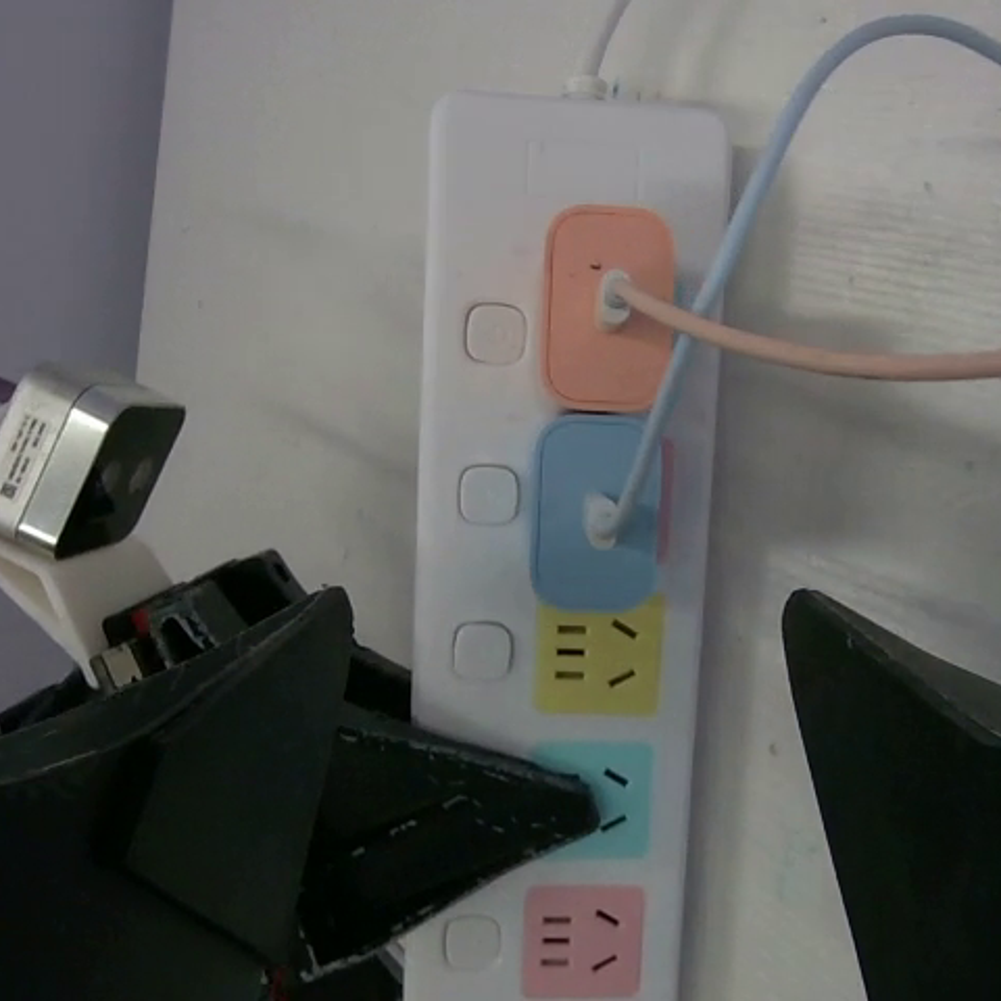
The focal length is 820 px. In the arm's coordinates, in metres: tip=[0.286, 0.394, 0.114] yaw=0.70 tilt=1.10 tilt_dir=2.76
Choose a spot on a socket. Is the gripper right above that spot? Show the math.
Socket: pixel (582, 929)
Going straight down, the gripper lands at: (816, 587)
Gap right in the image ≈ -0.053 m
Gap up in the image ≈ -0.095 m
Image right, in the arm's axes = (cos(yaw), sin(yaw)) = (cos(0.70), sin(0.70)) = (0.765, 0.644)
Image up, in the arm's axes = (-sin(yaw), cos(yaw)) = (-0.644, 0.765)
Move = gap right × image right + gap up × image up = -0.053 × (0.765, 0.644) + (-0.095) × (-0.644, 0.765) = (0.021, -0.107) m
Target = tip + move = (0.286, 0.394) + (0.021, -0.107) = (0.307, 0.287) m
Distance to move = √(0.021² + (-0.107)²) = 0.109 m
Lined up (within 0.02 m)? 0.109 ≥ 0.02, so no
